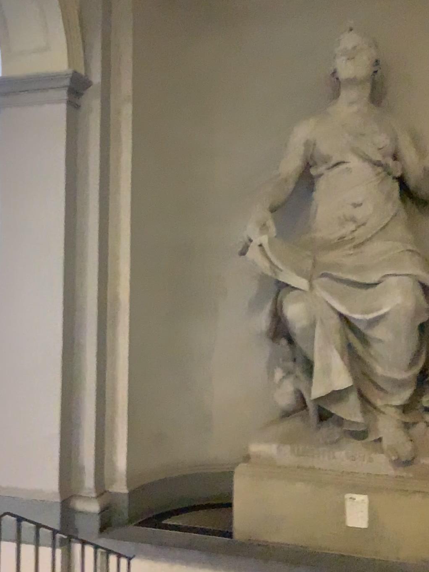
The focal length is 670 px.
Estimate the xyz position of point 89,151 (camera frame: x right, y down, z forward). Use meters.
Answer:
(-0.91, -0.98, 4.86)

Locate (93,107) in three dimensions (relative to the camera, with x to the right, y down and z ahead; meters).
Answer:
(-0.89, -1.31, 4.87)

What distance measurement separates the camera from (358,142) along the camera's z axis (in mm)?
4992

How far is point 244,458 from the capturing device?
477 cm

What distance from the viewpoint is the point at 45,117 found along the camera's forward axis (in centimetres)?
476

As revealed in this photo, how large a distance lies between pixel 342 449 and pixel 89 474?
178cm

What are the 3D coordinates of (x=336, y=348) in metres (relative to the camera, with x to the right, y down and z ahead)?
(0.78, 0.40, 4.40)

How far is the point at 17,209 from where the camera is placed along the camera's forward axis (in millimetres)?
4799

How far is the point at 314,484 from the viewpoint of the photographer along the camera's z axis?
14.9ft

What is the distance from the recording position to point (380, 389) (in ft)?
14.7

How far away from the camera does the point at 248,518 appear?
463cm

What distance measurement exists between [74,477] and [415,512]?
2.28 m

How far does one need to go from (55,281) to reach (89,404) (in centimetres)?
93

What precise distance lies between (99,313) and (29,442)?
1.03 m

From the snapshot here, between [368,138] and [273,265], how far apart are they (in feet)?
4.17

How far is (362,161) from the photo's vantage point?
4.92 meters

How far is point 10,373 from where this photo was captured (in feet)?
15.7
